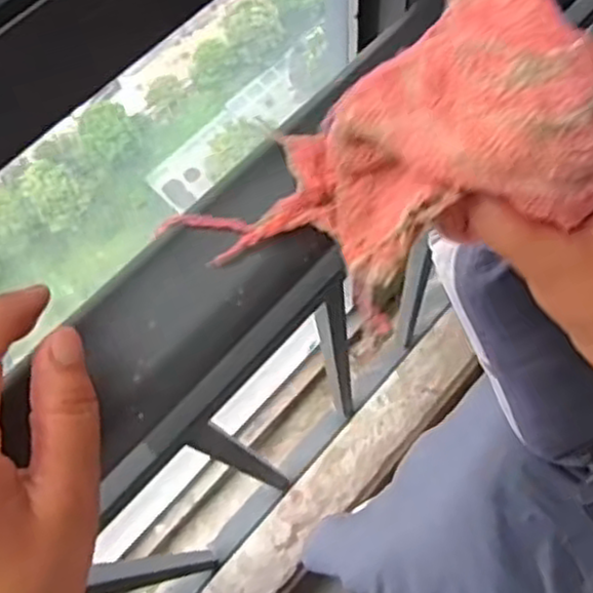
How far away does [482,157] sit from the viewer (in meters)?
0.249

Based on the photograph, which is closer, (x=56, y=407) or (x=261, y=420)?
(x=56, y=407)

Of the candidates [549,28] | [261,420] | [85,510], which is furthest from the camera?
[261,420]

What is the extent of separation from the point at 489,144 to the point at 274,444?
0.988 meters

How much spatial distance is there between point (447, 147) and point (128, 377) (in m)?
0.155

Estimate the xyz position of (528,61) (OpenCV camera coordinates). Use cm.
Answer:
(8.3, -8.4, 24.5)

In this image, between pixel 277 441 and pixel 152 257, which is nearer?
pixel 152 257

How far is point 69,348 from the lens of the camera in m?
0.276

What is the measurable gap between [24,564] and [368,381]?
2.986 ft

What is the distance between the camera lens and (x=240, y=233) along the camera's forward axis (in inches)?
12.52

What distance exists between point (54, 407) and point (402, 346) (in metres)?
0.842

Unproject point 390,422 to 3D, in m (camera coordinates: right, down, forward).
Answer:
(0.155, 0.197, 1.198)

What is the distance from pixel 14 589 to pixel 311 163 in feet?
0.598

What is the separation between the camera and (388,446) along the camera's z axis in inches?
47.01

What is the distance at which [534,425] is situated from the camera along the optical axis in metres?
0.773

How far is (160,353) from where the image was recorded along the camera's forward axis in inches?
12.15

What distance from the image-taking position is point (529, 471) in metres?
0.831

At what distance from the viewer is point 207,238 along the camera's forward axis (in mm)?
319

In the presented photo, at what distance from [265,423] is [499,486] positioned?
0.435m

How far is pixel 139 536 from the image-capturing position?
43.84 inches

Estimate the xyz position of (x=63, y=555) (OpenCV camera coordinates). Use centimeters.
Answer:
(-7.5, 8.3, 26.4)

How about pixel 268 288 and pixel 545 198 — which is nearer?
pixel 545 198

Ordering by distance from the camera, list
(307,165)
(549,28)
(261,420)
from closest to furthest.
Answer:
(549,28) → (307,165) → (261,420)
